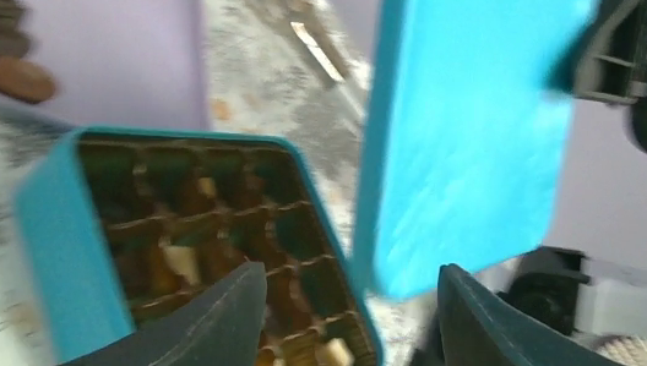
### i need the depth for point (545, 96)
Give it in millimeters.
That's 271 millimeters.

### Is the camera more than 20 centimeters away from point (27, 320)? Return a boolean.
true

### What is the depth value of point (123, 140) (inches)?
Roughly 11.3 inches from the viewpoint.

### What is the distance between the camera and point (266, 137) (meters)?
Estimated at 0.366 meters.

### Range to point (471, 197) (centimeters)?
Close to 22.7 centimeters.

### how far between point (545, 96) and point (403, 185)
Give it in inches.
approx 5.2 inches

